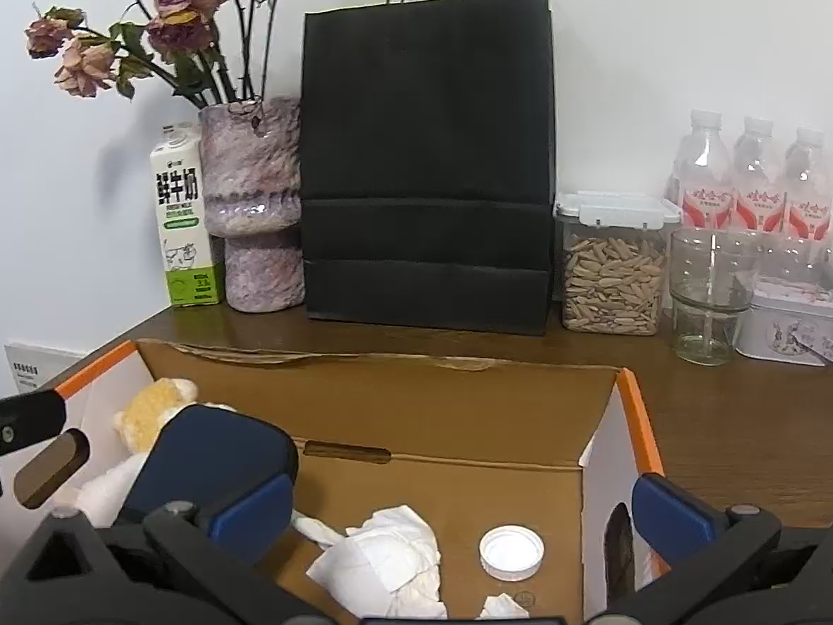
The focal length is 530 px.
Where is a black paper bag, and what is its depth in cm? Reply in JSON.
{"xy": [428, 161], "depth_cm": 46.9}
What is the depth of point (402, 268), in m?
0.511
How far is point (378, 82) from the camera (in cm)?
45.0
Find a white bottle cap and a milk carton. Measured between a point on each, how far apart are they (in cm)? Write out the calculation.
White bottle cap: pixel (511, 552), depth ≈ 23.6 cm
Milk carton: pixel (182, 217), depth ≈ 56.3 cm
Difference across the image ≈ 45.2 cm
Depth difference = 56.3 - 23.6 = 32.7 cm
Distance = sqrt(difference across the image^2 + depth difference^2) = sqrt(45.2^2 + 32.7^2) = 55.8 cm
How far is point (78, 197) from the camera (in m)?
0.707
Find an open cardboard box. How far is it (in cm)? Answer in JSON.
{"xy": [393, 393], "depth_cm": 30.5}
